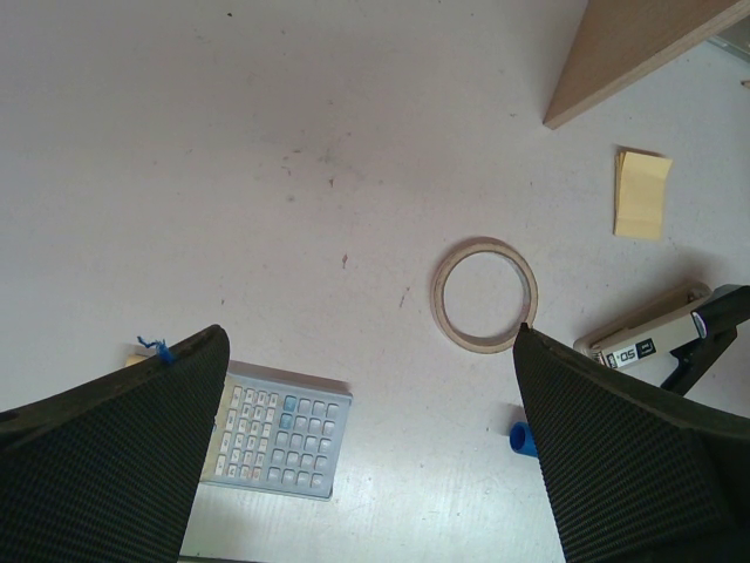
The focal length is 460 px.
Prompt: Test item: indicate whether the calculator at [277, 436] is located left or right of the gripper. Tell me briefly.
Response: Left, as far as I can tell.

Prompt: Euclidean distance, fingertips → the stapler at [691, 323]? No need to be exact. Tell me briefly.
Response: My estimate: 347mm.

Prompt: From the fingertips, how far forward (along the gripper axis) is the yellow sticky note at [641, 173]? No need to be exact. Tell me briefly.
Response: It's 262mm.

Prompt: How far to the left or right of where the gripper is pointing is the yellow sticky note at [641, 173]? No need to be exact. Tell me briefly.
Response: Around 247mm to the right.

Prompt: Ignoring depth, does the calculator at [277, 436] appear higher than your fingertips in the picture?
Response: No.

